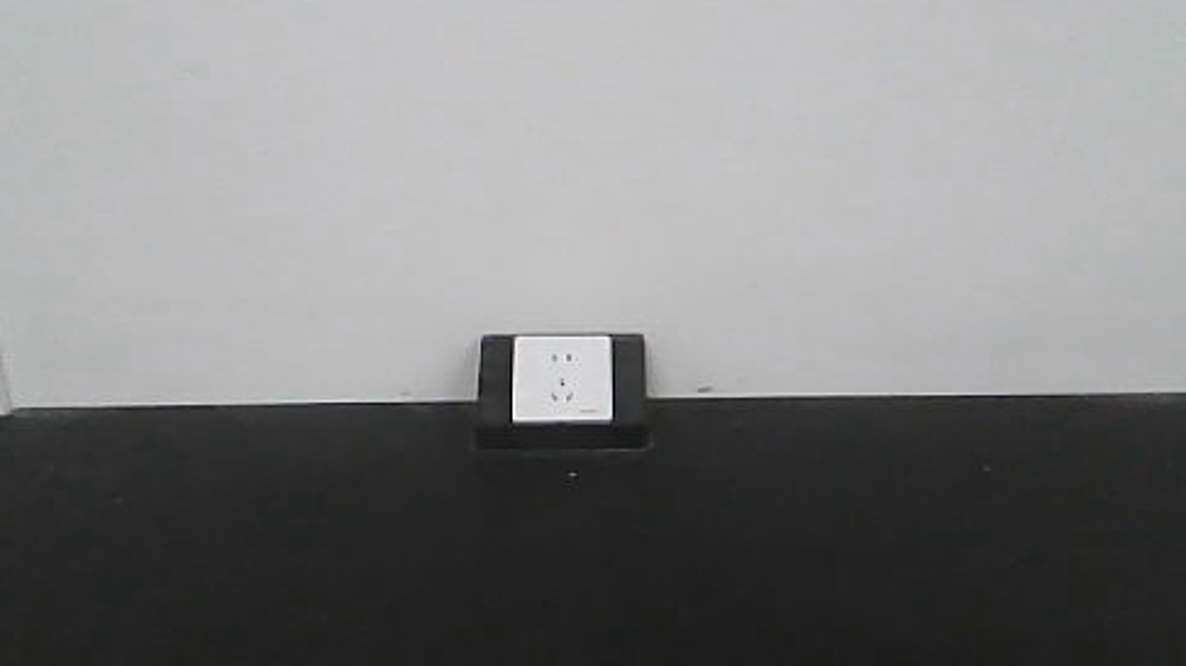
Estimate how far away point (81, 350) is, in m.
1.084
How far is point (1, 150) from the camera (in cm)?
99.6
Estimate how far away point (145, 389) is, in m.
1.101
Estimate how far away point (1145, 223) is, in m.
1.069
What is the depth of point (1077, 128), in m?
1.028
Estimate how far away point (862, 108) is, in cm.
100.6
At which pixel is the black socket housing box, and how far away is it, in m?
(569, 391), 1.035 m
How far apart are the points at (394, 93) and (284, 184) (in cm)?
12.4
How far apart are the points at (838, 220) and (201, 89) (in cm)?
54.7
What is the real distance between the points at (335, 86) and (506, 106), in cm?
13.9
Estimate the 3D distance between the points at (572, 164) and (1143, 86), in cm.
48.9
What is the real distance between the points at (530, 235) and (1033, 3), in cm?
46.0
